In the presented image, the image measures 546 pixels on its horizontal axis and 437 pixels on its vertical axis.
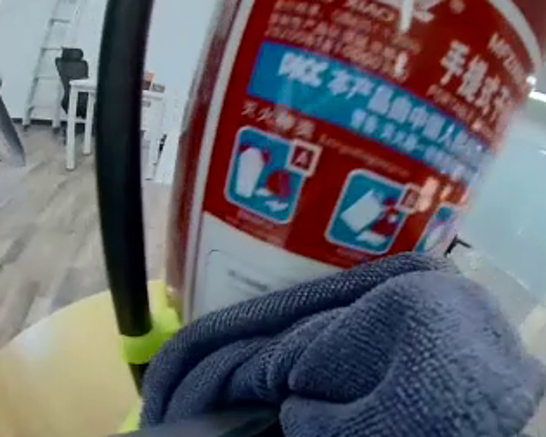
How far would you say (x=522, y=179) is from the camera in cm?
358.6

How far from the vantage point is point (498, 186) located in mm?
4009

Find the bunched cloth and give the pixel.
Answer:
[364, 365]

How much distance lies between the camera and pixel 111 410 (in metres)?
0.194

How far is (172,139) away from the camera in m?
0.921

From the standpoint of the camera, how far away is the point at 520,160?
12.041 ft

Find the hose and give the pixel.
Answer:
(130, 139)

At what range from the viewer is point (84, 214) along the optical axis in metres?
1.786

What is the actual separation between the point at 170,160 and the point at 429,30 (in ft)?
2.381

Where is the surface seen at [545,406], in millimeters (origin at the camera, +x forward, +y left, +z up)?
(966, -1985, -1337)

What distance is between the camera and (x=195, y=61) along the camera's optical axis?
3.548 m

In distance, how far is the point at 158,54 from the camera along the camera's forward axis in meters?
3.382

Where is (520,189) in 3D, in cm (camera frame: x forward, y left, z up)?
(358.5, -448.5, 74.5)
